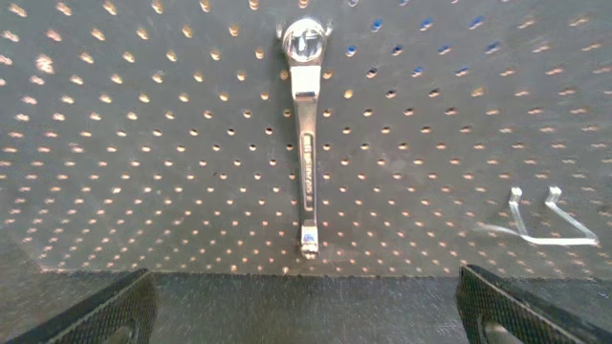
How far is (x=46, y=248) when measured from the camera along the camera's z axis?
0.307 m

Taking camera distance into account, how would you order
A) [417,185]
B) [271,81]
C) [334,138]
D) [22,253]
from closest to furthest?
[271,81] → [334,138] → [417,185] → [22,253]

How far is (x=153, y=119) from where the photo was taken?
207 millimetres

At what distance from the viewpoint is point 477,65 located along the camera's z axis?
176 mm

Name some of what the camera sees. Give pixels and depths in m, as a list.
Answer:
- silver wrench (305, 143): 0.196 m
- pegboard (143, 143): 0.220 m
- triangular hook (540, 220): 0.251 m

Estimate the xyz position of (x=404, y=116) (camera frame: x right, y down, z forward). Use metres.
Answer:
(0.068, -0.036, 0.198)

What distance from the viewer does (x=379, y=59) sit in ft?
0.578

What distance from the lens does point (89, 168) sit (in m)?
0.237

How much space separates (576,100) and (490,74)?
0.060m

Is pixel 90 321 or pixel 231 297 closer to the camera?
pixel 90 321

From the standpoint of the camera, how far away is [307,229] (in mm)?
257

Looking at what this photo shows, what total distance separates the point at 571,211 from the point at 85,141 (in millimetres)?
375

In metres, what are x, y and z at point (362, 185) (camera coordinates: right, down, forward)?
(0.048, 0.010, 0.236)

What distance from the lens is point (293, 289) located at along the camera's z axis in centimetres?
30.7

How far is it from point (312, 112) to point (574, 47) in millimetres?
147

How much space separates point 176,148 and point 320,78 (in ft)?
0.374

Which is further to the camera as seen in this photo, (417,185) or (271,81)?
(417,185)

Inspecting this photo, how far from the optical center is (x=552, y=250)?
27.5 centimetres
